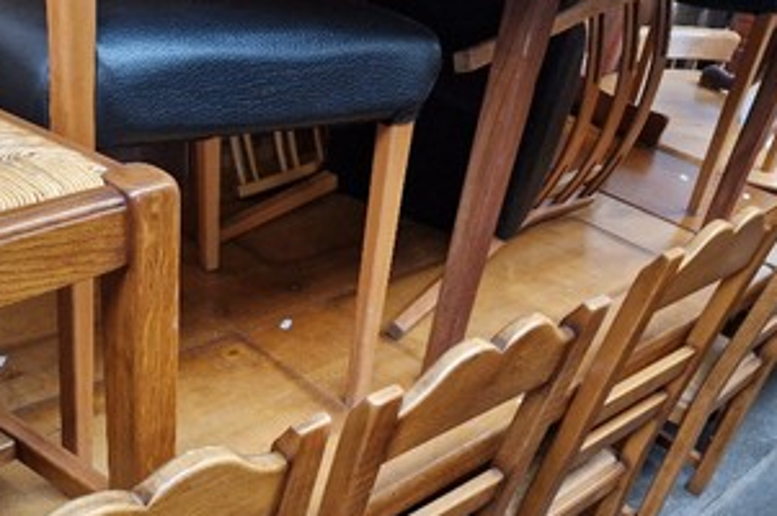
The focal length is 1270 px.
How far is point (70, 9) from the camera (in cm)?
119.5
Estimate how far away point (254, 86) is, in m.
1.334
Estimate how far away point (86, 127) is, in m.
1.257
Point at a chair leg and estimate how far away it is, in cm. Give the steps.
Position in the image: (143, 339)
Edges: (132, 486), (151, 189)
Size in the image = √((151 - 132)² + (486 - 189)²) = 298 px
Actual size ≈ 27.9 cm
Depth = focal length · actual size / size in the image = 1270 · 27.9 / 298 = 118.9 cm
